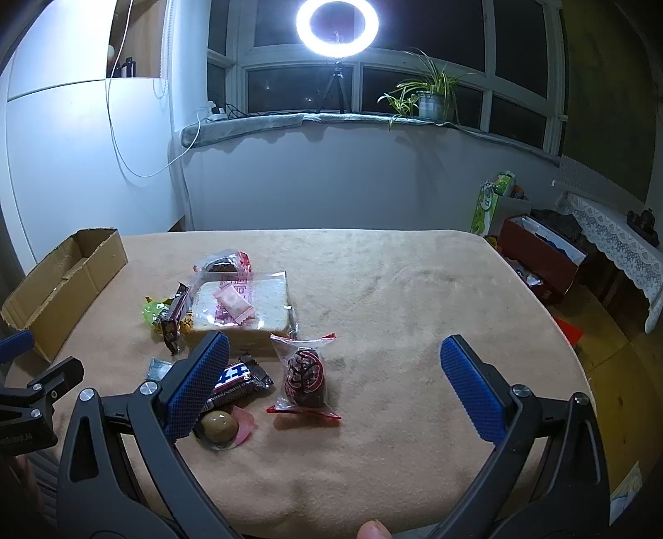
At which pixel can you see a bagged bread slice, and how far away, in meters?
(271, 304), 0.240 meters

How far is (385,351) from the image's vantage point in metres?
0.23

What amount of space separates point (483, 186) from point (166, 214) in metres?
1.13

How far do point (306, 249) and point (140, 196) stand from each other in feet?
1.87

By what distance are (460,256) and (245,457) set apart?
39.5cm

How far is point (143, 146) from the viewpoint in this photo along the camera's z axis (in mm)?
538

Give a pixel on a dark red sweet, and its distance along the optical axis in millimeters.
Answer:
(304,375), 174 millimeters

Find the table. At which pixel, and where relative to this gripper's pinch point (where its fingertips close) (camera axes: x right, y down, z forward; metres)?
[414,290], offset (0.103, 0.000, 0.182)

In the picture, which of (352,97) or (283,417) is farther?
(352,97)

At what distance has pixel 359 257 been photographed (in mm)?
375

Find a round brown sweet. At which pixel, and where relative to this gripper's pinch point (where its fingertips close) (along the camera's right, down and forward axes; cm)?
(219,422), offset (-8.5, 8.4, 2.0)

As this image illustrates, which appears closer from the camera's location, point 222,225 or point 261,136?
point 261,136

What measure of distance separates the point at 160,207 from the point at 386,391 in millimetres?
826

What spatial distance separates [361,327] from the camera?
0.856 feet

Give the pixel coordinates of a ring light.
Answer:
(337,23)

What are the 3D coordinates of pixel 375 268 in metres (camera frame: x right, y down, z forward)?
(0.061, 0.008, 0.353)

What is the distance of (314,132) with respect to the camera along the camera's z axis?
716 millimetres

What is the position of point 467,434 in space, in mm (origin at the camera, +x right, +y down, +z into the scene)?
(110, 140, 151)

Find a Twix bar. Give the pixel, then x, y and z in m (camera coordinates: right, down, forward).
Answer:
(235, 379), at (-0.078, 0.095, 0.181)

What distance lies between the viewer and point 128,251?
37.6cm

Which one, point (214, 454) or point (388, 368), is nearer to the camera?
point (214, 454)

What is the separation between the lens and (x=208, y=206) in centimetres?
82.7

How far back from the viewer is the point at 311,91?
4.156 feet
